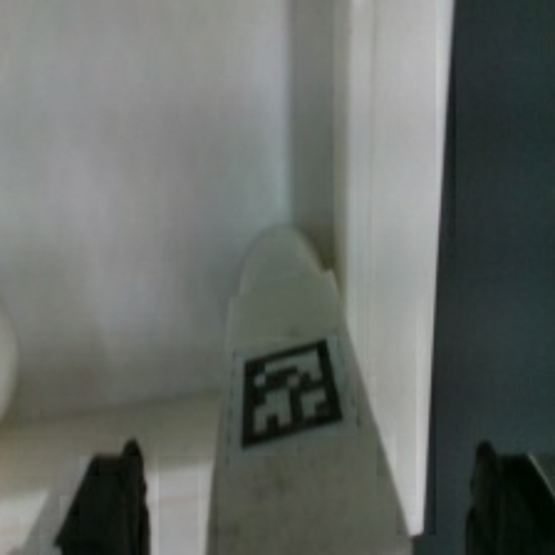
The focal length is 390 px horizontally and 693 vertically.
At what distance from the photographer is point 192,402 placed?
0.148 m

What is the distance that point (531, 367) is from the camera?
16.2cm

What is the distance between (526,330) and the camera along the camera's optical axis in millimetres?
158

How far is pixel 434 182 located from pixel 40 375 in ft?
0.467

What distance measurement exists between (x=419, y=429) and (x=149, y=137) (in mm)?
106

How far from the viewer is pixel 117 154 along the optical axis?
0.132 m

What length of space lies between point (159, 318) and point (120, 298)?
14 millimetres

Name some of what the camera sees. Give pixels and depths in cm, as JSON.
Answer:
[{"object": "leg", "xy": [298, 397], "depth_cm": 8.4}]

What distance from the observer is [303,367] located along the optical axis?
0.090 m

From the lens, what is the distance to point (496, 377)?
6.37 inches

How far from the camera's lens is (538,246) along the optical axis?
0.495ft

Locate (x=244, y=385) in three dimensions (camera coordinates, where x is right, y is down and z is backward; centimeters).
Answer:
(-0.9, 1.4, -8.9)

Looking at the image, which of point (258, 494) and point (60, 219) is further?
point (60, 219)

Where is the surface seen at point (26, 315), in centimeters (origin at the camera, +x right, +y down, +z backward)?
(-9.2, 0.9, -14.2)

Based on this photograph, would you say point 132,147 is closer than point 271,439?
No

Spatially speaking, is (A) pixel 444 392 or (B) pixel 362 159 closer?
(B) pixel 362 159

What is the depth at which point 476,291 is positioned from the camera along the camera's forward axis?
153 millimetres

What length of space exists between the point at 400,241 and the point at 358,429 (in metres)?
0.051
